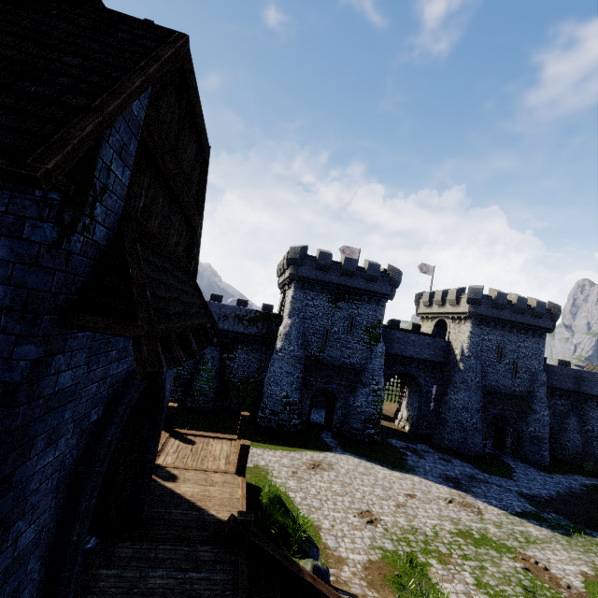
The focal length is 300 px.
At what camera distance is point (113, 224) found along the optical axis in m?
3.31

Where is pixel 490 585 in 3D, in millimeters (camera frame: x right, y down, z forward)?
(7963, 11935, 12461)

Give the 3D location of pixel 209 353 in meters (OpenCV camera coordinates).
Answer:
(-8.80, 5.39, 29.50)

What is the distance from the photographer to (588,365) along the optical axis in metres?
37.9

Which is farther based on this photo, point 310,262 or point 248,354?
point 248,354

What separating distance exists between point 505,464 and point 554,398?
13211 millimetres

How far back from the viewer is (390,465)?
23438 mm

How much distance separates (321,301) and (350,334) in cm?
439

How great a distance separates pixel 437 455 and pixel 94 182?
3332cm

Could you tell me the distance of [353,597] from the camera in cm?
992

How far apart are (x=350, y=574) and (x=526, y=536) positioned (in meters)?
11.9

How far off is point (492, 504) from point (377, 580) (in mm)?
12847

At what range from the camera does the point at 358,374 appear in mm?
29141

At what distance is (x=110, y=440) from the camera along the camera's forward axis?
4.03 m

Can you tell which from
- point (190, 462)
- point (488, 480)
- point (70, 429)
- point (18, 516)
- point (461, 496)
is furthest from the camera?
point (488, 480)

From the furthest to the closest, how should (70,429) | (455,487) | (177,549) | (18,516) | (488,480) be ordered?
1. (488,480)
2. (455,487)
3. (177,549)
4. (70,429)
5. (18,516)

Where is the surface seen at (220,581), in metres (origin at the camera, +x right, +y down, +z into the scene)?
(-1.53, 5.48, 5.79)

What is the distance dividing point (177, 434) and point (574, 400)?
44.7 meters

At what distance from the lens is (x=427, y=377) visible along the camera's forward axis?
34625 millimetres

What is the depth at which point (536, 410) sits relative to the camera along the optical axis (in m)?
32.4

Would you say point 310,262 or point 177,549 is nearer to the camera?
point 177,549

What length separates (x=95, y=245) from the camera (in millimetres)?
3029
